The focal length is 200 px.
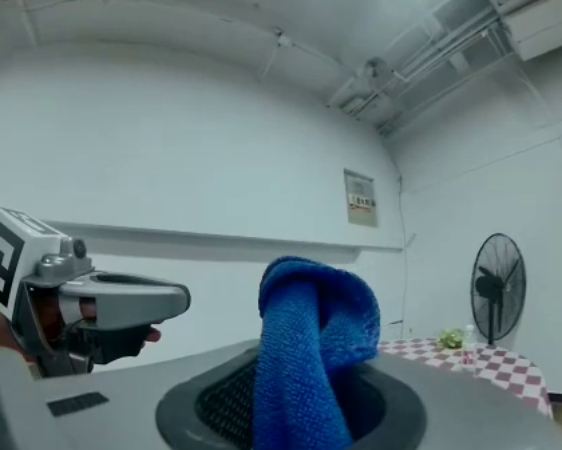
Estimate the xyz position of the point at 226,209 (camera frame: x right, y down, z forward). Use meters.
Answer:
(-0.357, -0.103, 1.314)

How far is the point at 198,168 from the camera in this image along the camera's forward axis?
50.59 inches

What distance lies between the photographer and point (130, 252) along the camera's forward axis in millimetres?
1134

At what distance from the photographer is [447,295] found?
1596 millimetres

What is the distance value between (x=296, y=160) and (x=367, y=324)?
169.3 centimetres

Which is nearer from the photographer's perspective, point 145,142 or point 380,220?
point 145,142

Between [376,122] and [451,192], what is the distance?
1280mm

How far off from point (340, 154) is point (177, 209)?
157.4cm

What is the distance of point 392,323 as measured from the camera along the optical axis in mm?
1882

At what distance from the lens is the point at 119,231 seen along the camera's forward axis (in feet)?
3.71

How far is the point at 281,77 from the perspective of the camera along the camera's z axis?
1797 millimetres

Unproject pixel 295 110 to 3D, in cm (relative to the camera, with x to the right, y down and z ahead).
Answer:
(12.4, -109.3, 179.5)

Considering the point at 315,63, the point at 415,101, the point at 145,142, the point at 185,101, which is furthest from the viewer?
the point at 415,101

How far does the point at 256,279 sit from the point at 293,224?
0.50 metres

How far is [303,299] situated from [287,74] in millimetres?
2272

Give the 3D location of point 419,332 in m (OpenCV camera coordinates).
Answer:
(1.531, 1.188, 1.780)

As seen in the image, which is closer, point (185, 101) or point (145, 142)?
point (145, 142)

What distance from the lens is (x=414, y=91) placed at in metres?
1.90

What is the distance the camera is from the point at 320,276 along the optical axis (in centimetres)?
9.8

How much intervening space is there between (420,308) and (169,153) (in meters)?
2.73

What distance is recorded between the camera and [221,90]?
4.856ft

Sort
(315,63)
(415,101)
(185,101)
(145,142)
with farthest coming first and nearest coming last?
(415,101)
(315,63)
(185,101)
(145,142)

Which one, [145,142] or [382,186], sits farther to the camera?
[382,186]
